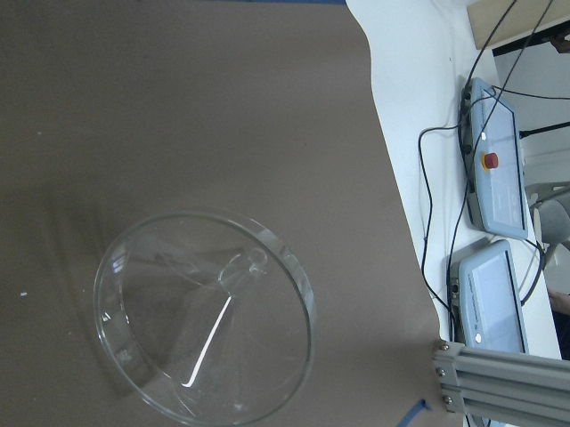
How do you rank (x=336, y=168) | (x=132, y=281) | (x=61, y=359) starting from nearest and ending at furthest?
(x=61, y=359), (x=132, y=281), (x=336, y=168)

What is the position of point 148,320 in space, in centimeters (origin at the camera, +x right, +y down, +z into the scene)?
(-7.8, 6.0, 23.5)

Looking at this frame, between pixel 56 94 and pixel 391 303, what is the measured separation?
322mm

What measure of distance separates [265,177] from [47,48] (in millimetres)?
153

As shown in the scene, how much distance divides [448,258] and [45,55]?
576mm

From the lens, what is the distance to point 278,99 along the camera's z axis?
0.320 metres

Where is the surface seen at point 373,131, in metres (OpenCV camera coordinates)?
(0.086, -0.081, 0.399)

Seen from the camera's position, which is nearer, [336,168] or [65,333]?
[65,333]

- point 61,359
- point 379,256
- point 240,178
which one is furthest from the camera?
point 379,256

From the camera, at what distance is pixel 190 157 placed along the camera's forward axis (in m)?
0.264

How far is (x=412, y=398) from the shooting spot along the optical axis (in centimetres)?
41.7

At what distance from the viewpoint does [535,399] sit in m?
0.376

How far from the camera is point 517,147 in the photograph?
31.27 inches

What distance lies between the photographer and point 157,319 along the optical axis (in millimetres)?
238

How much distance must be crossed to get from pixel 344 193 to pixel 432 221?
1.008ft

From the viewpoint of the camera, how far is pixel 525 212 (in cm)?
77.7

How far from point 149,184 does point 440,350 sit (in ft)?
1.094

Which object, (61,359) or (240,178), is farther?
(240,178)

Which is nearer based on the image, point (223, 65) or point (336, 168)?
point (223, 65)

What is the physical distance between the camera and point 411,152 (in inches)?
23.78

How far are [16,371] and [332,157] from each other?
0.264 meters

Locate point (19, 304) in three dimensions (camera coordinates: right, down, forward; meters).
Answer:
(-0.125, 0.042, 0.194)

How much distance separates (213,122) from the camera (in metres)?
0.278
